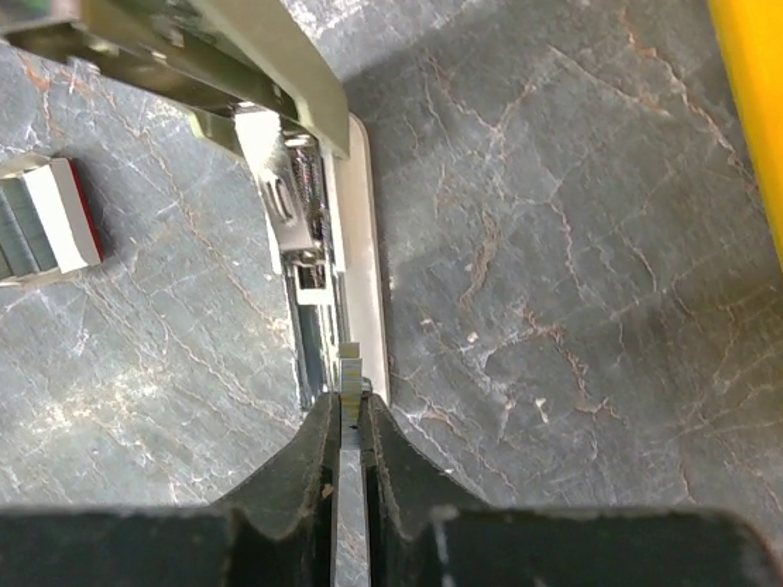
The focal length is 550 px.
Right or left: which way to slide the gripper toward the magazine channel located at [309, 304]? Left.
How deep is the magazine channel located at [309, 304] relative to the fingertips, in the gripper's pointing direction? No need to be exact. 32 millimetres.
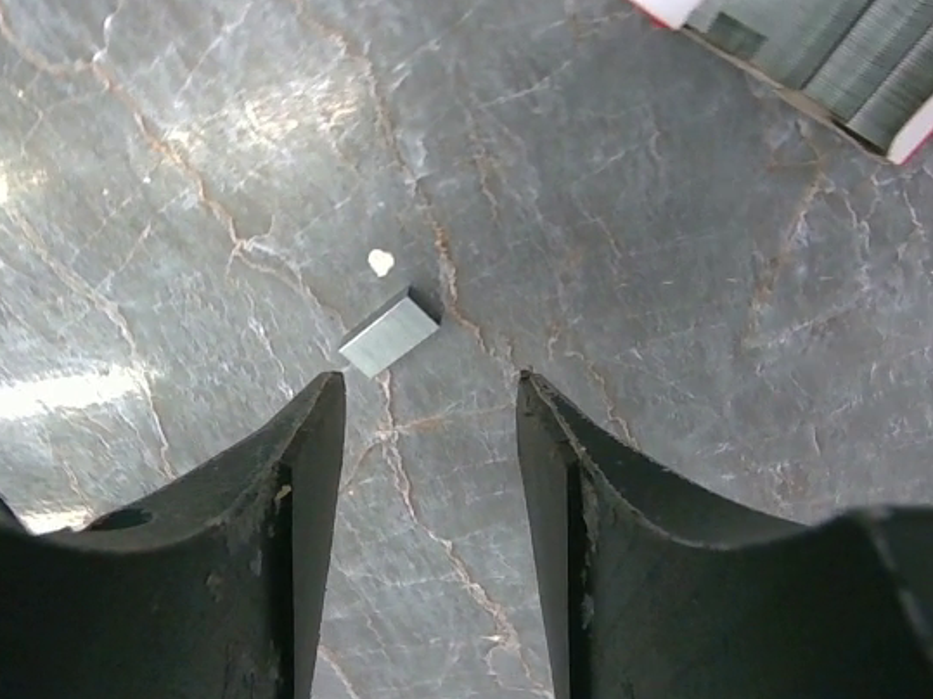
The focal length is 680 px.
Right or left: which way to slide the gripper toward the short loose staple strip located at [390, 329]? Left.
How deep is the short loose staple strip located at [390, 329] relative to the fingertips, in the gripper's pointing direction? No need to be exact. 28 millimetres.
